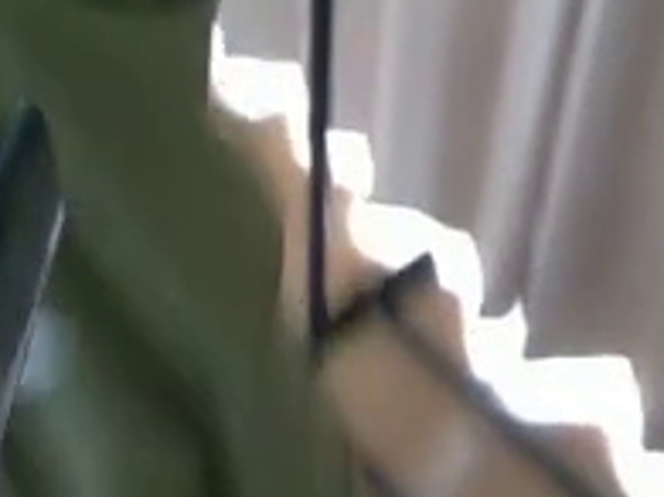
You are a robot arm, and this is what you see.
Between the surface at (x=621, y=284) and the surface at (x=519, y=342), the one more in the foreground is the surface at (x=621, y=284).
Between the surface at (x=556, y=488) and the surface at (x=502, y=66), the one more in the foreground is the surface at (x=502, y=66).
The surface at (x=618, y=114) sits 935 millimeters from the camera.
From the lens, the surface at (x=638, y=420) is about 1210 millimeters away.
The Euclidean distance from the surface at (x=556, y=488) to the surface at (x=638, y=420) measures 121 millimeters.
